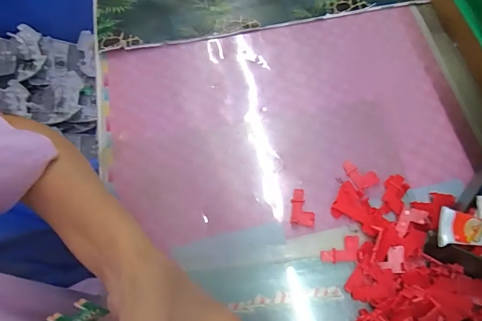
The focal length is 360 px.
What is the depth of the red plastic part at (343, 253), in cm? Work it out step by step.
Endpoints: (320, 251), (358, 248)
Real span ≈ 3.6 cm
Span in pixels = sqrt((358 - 320)^2 + (251 - 248)^2) = 38 px
Distance from the camera = focal length * real span / span in pixels = 360 * 3.6 / 38 = 34.1 cm
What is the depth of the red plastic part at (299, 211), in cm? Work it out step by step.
Endpoints: (302, 189), (301, 226)
Real span ≈ 3.6 cm
Span in pixels = sqrt((302 - 301)^2 + (226 - 189)^2) = 37 px
Distance from the camera = focal length * real span / span in pixels = 360 * 3.6 / 37 = 35.0 cm
